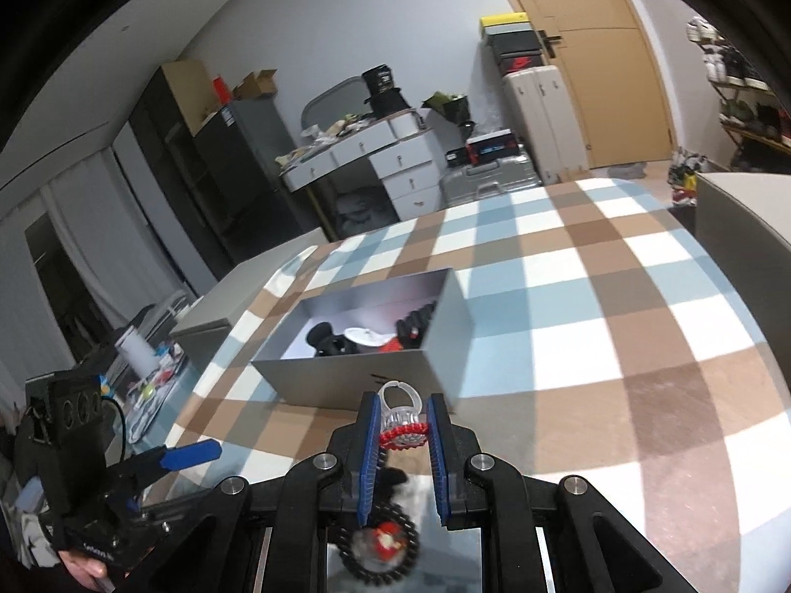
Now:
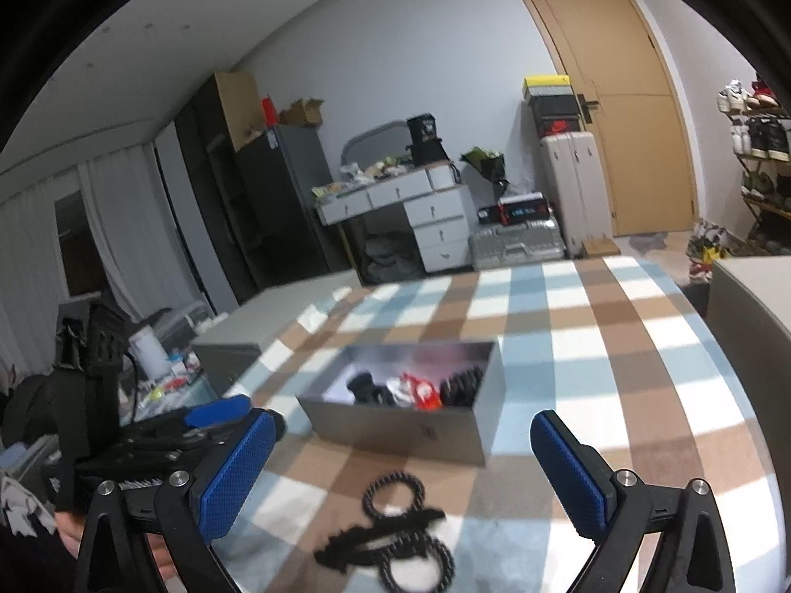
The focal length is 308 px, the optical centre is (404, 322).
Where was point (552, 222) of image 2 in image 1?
[524, 157]
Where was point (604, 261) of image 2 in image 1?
[578, 183]
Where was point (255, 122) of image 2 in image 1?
[209, 104]
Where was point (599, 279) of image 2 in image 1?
[573, 201]
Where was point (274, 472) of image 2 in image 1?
[245, 447]
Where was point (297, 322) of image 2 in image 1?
[264, 289]
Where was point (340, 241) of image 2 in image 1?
[311, 204]
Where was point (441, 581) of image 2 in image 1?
[406, 554]
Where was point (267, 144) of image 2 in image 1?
[223, 122]
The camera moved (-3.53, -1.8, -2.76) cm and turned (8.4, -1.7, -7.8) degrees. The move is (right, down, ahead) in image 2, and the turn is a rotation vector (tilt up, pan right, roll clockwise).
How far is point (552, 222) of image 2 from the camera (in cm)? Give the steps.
Same point in image 1: (524, 157)
Lens distortion: too large to triangulate
Depth ≈ 129.6 cm
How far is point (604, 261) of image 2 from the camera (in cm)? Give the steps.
Same point in image 1: (578, 183)
Lens distortion: too large to triangulate
Depth ≈ 49.0 cm
